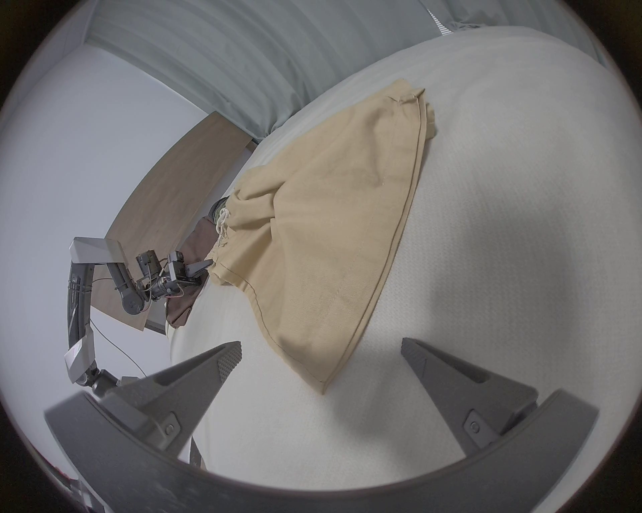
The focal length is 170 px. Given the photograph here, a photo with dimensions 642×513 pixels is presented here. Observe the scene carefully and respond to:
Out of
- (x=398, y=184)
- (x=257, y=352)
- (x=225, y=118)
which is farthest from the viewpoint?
(x=225, y=118)

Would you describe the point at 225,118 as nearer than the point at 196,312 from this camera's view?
No

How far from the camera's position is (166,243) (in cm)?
73.8

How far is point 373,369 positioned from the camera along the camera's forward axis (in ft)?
0.254

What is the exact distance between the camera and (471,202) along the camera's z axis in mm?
77

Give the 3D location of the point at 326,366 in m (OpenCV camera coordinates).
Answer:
(0.004, 0.066, 0.095)

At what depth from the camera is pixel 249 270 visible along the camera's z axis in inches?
8.20

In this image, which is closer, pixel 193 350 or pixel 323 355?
pixel 323 355

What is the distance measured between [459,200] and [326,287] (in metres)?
0.103

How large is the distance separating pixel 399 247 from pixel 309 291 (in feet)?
0.228

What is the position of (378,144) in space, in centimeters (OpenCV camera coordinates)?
(4.5, -8.7, 11.6)

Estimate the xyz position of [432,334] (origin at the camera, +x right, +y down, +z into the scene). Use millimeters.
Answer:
(52, 36, 67)

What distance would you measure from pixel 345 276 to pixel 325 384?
0.070m

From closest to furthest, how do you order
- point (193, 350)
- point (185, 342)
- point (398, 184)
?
point (398, 184) < point (193, 350) < point (185, 342)

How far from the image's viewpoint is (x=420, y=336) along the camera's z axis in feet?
0.231

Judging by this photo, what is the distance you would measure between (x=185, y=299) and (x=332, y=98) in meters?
0.811

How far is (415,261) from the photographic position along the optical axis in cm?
8.9

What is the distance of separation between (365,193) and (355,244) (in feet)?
0.138

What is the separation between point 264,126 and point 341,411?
1516 mm

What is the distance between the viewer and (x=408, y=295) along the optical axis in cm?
8.4

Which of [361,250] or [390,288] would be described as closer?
[390,288]

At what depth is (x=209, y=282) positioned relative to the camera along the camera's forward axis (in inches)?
13.70

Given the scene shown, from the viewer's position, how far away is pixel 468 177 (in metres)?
0.082
